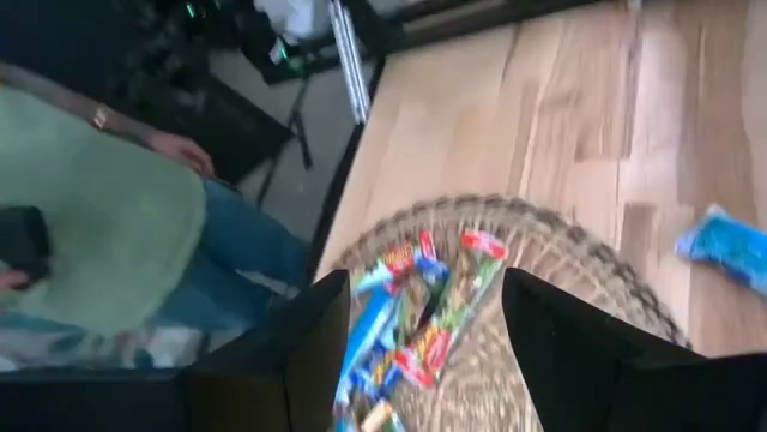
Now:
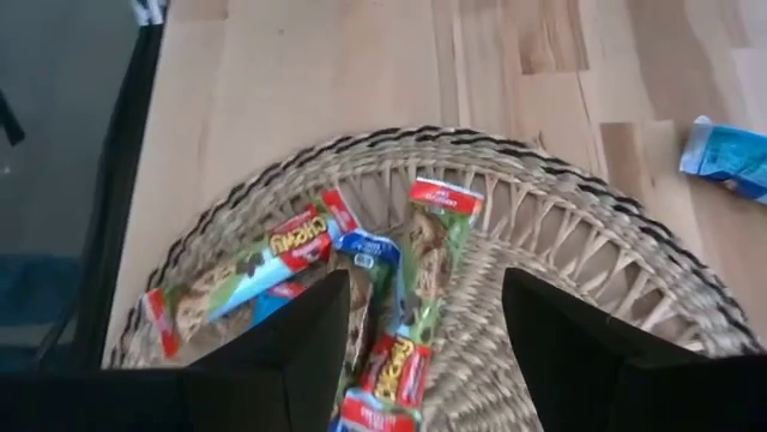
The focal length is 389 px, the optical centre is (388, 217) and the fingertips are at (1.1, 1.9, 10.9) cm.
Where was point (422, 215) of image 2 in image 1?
[464, 254]
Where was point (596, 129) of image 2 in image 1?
[621, 207]
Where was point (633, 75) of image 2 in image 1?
[668, 165]
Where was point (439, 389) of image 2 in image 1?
[457, 366]
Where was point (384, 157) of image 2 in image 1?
[461, 213]
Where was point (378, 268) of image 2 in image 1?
[436, 282]
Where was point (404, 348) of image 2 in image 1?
[431, 330]
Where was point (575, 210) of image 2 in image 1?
[580, 268]
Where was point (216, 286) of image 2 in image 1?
[355, 276]
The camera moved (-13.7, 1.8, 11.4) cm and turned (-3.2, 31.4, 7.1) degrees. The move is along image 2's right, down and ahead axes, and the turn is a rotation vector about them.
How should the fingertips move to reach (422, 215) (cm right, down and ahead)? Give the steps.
Same point in image 1: (464, 254)
Lens distortion: small
Without the rotation = (464, 254) rotated by (3.2, -31.4, -7.1) degrees = (247, 237)
Shift in x = 247 - 422 = -175 px
Pixels from centre = 247 - 388 = -141 px
Depth = (focal length * move right - pixels from centre * move ahead) / shift = (389 * (-13.7) - (-141) * 11.4) / (-175) = (-5329.3 - (-1607.4)) / (-175) = -3721.9 / (-175) = 21.3 cm
Right of the camera = (x - centre x) * depth / focal length = (422 - 388) * 21.3 / 389 = 1.9 cm
Down from the camera = (y - centre y) * depth / focal length = (215 - 217) * 21.3 / 389 = -0.1 cm
Offset = (right, down, depth) - fingertips = (1.9, -0.1, 21.3) - (1.1, 1.9, 10.9) = (0.8, -2.0, 10.4) cm
Between the fingers? no
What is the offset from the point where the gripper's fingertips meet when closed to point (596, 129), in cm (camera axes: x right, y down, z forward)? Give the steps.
Same point in image 1: (621, 207)
Lens distortion: small
Without the rotation = (621, 207) rotated by (3.2, -31.4, -7.1) degrees = (382, 175)
Shift in x = 382 - 596 = -214 px
Pixels from centre = 382 - 388 = -6 px
Depth = (focal length * move right - pixels from centre * move ahead) / shift = (389 * (-13.7) - (-6) * 11.4) / (-214) = (-5329.3 - (-68.4)) / (-214) = -5260.9 / (-214) = 24.6 cm
Right of the camera: about 13.3 cm
Down from the camera: about -5.6 cm
Offset = (right, down, depth) - fingertips = (13.3, -5.6, 24.6) - (1.1, 1.9, 10.9) = (12.2, -7.5, 13.7) cm
Between the fingers? no
